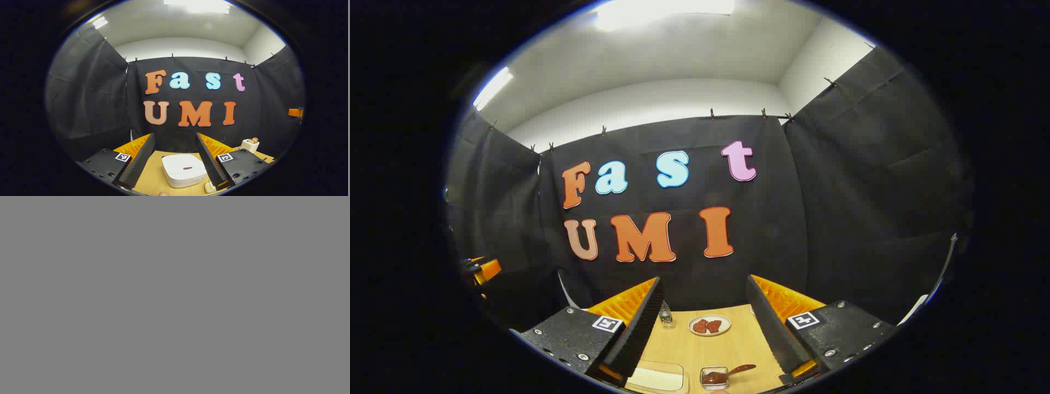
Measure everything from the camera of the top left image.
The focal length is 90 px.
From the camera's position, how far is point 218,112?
2.819ft

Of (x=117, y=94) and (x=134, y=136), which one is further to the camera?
(x=134, y=136)

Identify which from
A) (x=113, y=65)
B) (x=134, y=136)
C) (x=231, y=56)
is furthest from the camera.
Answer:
(x=231, y=56)

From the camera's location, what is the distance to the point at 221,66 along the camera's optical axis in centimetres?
93.5

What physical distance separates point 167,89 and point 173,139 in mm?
657

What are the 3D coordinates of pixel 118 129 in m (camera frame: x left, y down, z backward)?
(0.609, 0.374, -0.769)

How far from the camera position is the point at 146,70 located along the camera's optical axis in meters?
1.097

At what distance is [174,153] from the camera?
84.0 cm

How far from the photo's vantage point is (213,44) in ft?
5.494

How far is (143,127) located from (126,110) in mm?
342

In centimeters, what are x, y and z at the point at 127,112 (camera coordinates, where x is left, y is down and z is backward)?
(61.2, 19.7, -104.5)

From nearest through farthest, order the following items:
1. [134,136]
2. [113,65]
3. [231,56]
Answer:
1. [113,65]
2. [134,136]
3. [231,56]

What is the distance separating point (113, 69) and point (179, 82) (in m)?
0.806

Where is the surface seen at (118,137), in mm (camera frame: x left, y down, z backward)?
(604, 473, -728)

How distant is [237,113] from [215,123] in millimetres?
321

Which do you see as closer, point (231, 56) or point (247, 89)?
point (247, 89)

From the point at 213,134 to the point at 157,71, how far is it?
1095 mm

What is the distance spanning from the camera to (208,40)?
5.566 ft

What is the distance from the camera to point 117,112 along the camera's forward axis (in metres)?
0.815

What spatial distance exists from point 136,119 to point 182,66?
38.39 inches

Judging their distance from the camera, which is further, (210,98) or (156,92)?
(156,92)

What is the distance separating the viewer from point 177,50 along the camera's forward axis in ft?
5.526

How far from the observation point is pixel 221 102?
0.870m
